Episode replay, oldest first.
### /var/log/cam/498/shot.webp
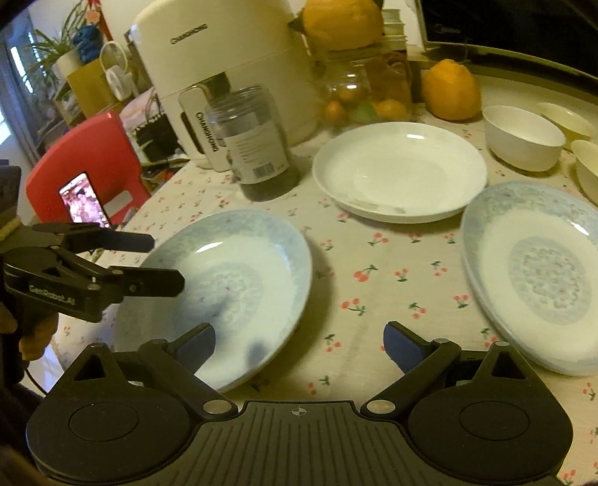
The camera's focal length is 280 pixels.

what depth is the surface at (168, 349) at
approx. 8.8cm
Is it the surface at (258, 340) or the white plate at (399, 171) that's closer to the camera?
the surface at (258, 340)
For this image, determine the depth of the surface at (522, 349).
approx. 11.7cm
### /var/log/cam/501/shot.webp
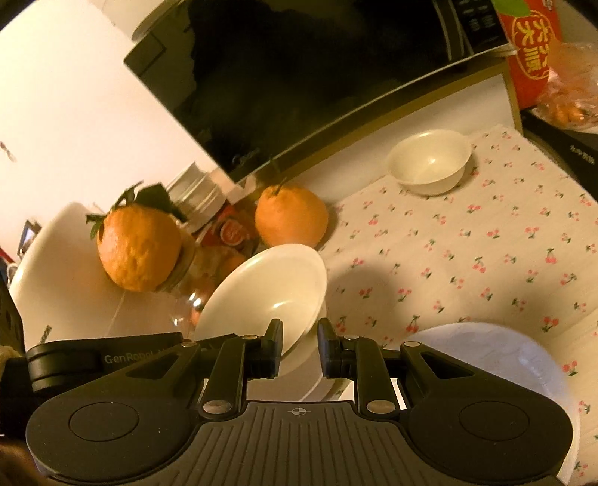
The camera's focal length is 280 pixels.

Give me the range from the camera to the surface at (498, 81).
approx. 27.7cm
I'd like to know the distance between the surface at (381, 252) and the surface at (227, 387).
approx. 26.6cm
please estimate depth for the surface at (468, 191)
approx. 27.7cm
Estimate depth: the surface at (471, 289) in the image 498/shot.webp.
approx. 16.7cm
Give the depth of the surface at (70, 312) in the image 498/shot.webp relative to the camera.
approx. 11.7cm
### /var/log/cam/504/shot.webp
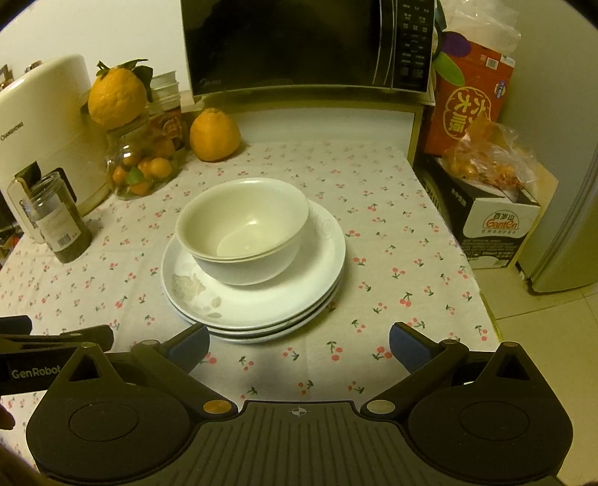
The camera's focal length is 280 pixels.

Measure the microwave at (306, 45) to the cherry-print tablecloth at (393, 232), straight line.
approx. 33.7cm
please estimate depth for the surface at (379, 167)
approx. 44.2cm
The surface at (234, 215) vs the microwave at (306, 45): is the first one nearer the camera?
yes
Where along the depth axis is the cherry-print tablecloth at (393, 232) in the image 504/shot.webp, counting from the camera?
approx. 32.6cm
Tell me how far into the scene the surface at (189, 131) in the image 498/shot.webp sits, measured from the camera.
approx. 34.5cm
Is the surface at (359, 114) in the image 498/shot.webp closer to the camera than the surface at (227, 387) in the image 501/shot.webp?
no
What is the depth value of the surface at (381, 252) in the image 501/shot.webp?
approx. 30.3cm
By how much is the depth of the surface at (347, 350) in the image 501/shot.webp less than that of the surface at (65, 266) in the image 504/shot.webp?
19.9cm
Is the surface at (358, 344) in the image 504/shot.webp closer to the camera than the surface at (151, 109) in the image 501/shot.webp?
yes
